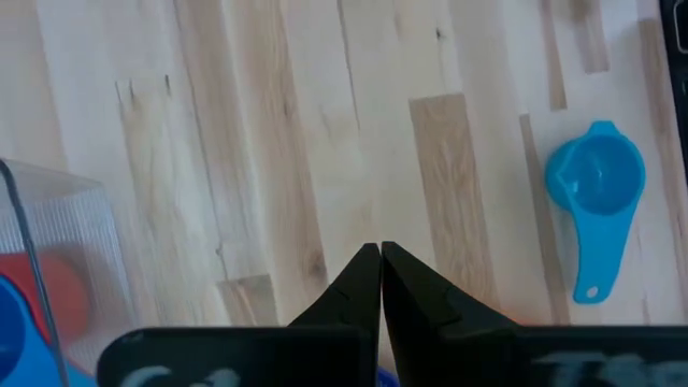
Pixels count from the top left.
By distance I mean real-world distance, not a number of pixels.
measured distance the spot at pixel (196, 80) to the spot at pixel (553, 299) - 341 millimeters
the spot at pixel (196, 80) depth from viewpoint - 266 millimeters
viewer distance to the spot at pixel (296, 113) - 273 millimeters
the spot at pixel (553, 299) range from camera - 293 millimeters
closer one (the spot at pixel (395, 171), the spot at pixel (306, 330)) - the spot at pixel (306, 330)
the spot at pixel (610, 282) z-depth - 270 millimeters
